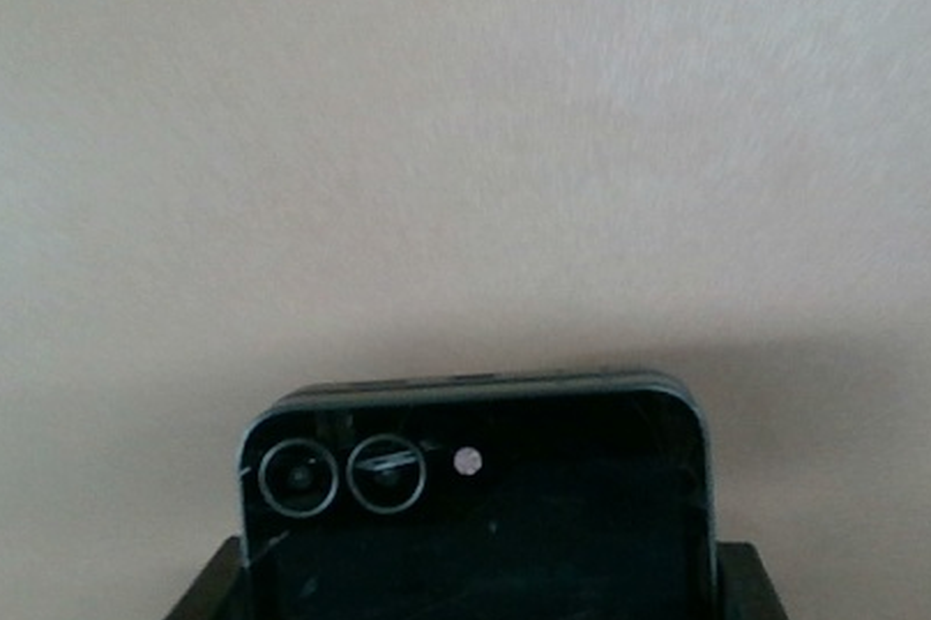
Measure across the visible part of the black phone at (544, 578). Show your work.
Actual size: about 6.8 cm
Opposite edges: (252, 591), (715, 571)
Apparent size = sqrt((715 - 252)^2 + (591 - 571)^2) = 463 px
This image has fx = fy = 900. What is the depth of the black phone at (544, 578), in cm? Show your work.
Depth = focal length * actual size / apparent size = 900 * 6.8 / 463 = 13.2 cm
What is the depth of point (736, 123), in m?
0.18
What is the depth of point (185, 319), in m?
0.19
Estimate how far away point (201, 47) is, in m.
0.19
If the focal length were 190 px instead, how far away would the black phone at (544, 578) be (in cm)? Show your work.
Depth = focal length * actual size / apparent size = 190 * 6.8 / 463 = 2.8 cm
